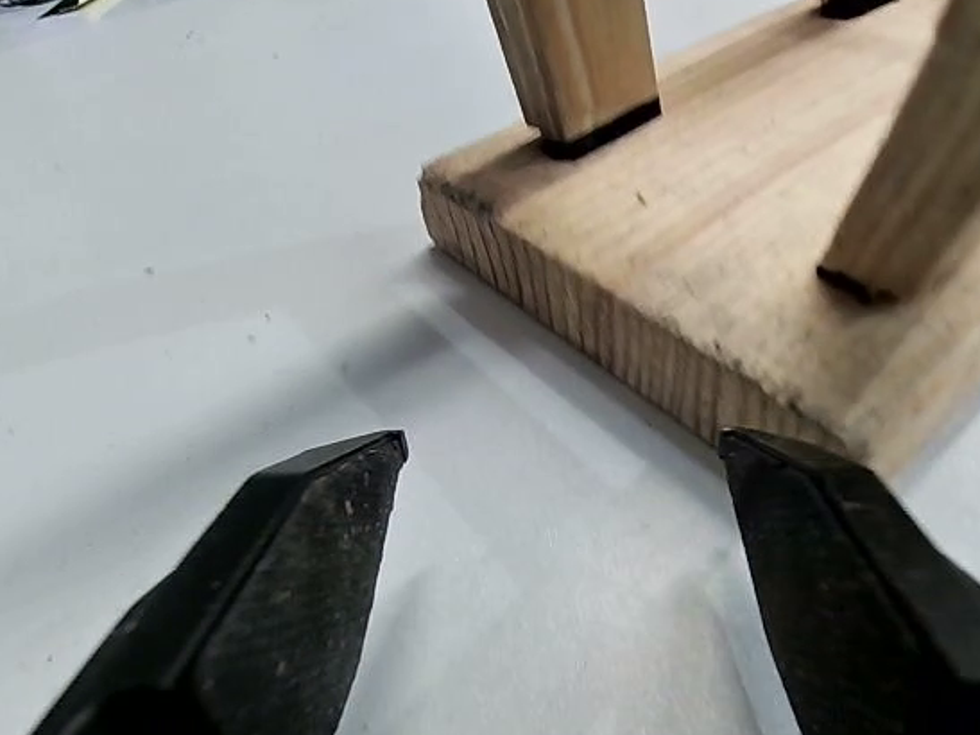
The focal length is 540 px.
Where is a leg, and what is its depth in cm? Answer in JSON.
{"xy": [568, 8], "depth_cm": 13.8}
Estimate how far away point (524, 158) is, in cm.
16.5
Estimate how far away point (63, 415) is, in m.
0.14
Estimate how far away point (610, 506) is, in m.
0.11
